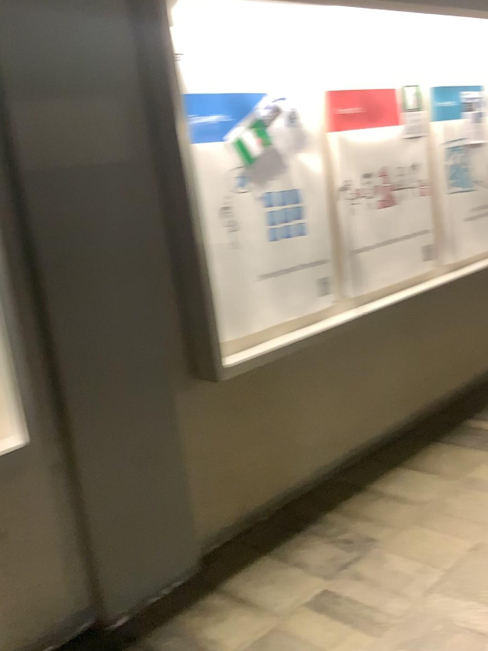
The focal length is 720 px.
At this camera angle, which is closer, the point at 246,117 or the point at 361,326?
the point at 246,117

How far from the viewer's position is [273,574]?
2.75 m

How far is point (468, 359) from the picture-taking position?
13.8ft

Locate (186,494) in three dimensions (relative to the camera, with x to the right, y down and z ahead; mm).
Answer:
(-220, 647, 2779)

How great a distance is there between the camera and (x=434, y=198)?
12.6ft

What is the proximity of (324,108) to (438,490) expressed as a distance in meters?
1.79

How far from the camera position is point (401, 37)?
11.3ft

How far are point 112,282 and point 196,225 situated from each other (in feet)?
1.29

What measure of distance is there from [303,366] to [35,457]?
135cm

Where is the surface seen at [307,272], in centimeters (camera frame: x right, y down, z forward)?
(29, -24, 328)

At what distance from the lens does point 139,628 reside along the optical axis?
2561 mm

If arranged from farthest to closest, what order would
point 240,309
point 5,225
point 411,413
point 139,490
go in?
point 411,413 → point 240,309 → point 139,490 → point 5,225

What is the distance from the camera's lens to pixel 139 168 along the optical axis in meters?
2.47

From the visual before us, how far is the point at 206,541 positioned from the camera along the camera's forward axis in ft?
9.68

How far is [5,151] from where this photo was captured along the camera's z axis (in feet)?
7.36

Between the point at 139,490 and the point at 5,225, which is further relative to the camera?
the point at 139,490

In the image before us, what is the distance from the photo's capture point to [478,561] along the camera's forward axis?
264cm

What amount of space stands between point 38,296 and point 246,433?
45.7 inches

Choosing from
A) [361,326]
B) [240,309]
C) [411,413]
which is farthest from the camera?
[411,413]

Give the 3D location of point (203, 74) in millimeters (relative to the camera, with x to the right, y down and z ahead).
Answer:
(-162, -997, 2833)

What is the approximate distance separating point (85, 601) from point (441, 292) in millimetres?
2443

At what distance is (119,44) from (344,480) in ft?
7.09

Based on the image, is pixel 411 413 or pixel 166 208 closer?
pixel 166 208
